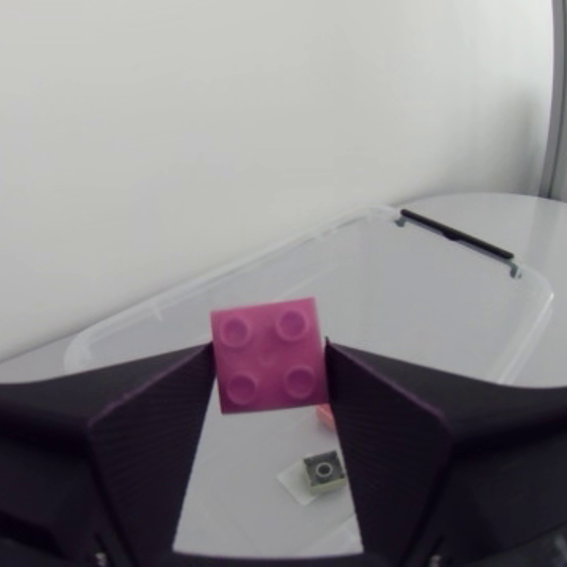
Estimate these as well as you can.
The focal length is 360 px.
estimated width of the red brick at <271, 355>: 0.031 m
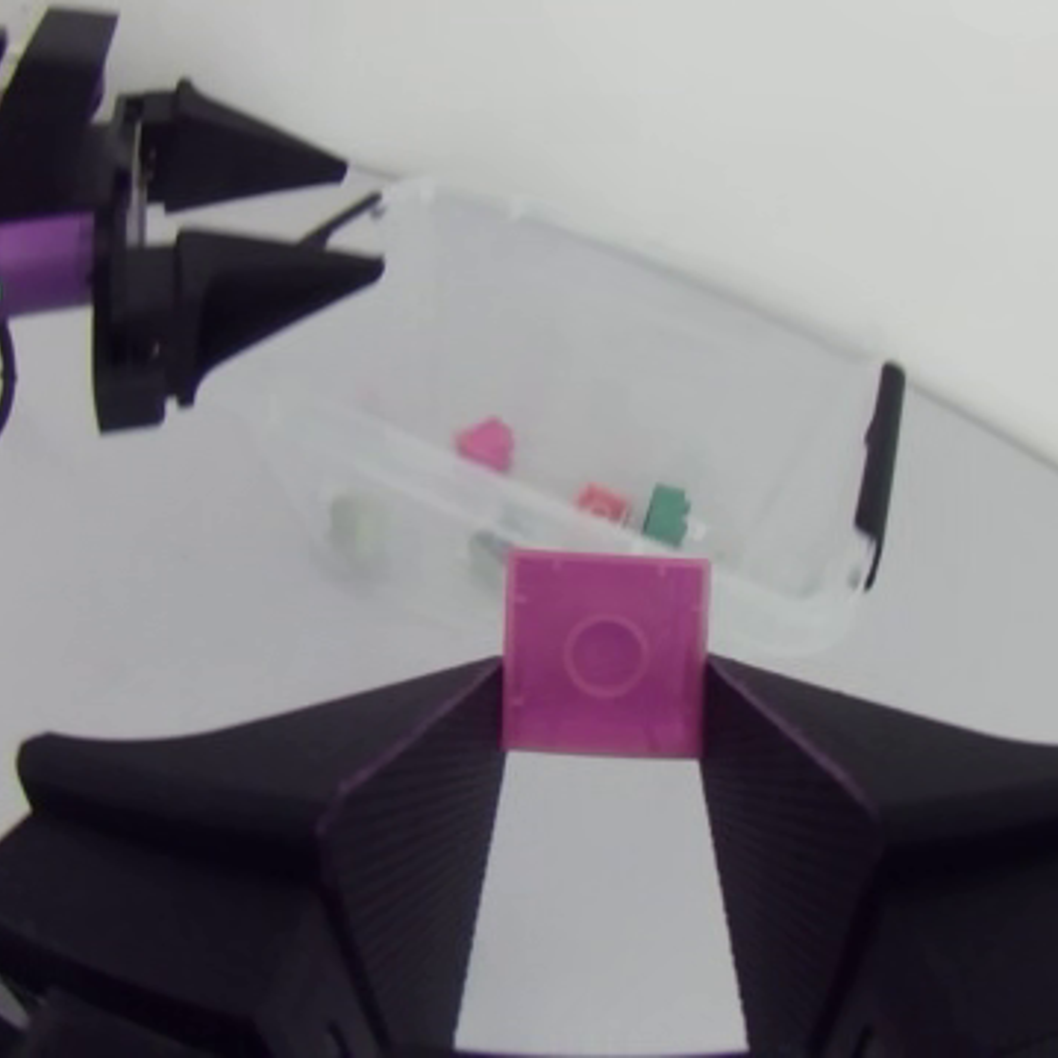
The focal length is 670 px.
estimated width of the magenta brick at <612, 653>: 0.028 m
